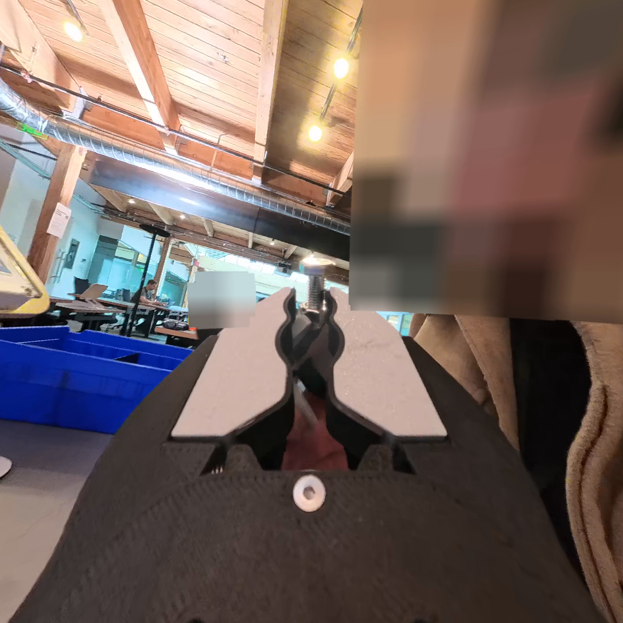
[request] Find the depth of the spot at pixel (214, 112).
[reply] 338 centimetres
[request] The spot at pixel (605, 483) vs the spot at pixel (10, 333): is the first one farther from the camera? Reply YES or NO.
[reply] NO
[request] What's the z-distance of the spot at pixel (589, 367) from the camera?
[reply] 19 centimetres
